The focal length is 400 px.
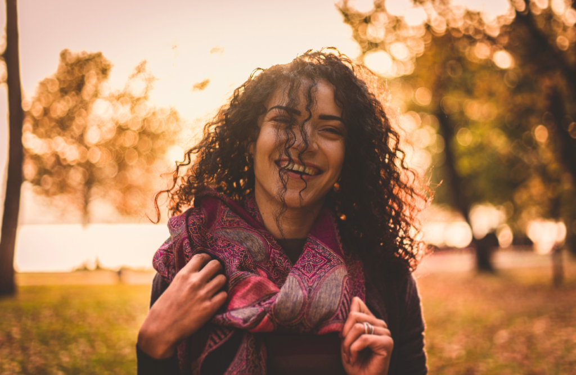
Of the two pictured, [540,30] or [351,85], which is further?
[540,30]

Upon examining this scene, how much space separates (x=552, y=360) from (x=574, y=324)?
108 inches

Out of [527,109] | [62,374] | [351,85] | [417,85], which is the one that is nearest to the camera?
[351,85]

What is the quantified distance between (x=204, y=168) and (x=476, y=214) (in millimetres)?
32486

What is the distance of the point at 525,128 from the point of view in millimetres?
14648

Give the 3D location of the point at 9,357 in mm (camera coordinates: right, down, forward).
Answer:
(-3280, 2003, 4754)

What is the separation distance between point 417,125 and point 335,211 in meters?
18.2

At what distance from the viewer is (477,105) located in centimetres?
1396

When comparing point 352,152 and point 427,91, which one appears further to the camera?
point 427,91

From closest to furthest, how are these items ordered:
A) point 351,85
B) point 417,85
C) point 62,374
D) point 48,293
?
point 351,85, point 62,374, point 48,293, point 417,85

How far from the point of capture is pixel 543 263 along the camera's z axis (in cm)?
2547

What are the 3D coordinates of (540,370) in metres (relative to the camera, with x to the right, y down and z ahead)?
(4.06, 2.95, 6.48)

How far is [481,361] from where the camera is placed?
6.89 metres

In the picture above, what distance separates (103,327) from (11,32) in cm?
486

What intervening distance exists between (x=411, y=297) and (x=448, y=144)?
17187 millimetres

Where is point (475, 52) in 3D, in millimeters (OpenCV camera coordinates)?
(4174, -3016, 8969)

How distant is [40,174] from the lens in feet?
38.1

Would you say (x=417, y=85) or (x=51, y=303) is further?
(x=417, y=85)

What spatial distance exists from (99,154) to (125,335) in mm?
7167

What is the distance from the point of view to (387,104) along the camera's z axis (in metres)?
2.26

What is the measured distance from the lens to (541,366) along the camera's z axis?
21.7ft

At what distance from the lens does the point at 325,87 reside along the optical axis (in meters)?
1.85

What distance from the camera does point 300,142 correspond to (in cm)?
175
